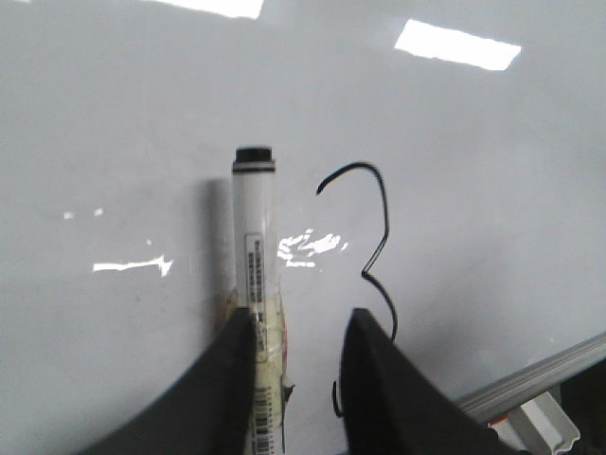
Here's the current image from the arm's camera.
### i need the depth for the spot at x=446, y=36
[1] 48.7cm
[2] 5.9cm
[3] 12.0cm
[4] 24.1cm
4

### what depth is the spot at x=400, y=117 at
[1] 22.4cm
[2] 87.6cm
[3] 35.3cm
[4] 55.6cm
1

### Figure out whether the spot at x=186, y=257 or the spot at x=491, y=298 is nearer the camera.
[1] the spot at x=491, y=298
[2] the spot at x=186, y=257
2

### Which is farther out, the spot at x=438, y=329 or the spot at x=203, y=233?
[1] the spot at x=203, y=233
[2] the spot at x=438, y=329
2

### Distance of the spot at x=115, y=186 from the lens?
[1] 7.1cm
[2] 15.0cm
2

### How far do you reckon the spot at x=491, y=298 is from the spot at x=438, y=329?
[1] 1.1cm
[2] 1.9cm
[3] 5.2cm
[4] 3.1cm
3

